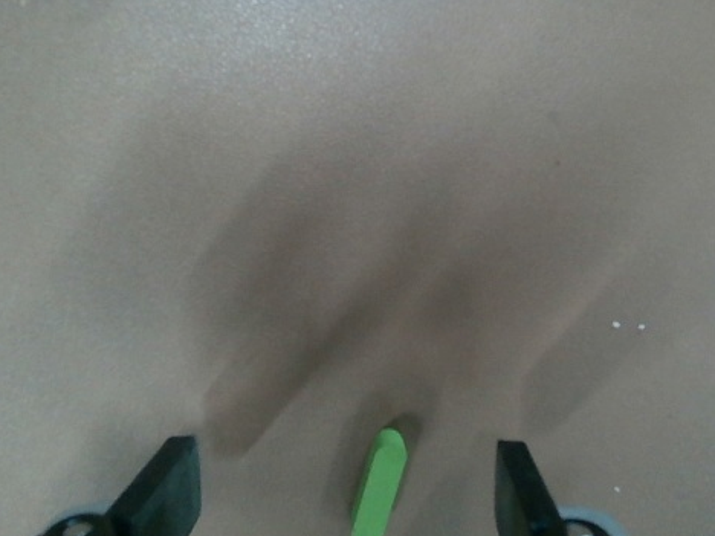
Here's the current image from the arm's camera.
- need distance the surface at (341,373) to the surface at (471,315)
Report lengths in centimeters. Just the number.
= 3.7
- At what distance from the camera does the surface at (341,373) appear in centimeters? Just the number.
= 15.7
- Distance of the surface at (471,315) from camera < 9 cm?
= no
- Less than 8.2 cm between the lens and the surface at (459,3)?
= no
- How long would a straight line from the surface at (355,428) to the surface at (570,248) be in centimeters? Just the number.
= 7.4
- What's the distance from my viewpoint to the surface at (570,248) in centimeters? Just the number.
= 14.9
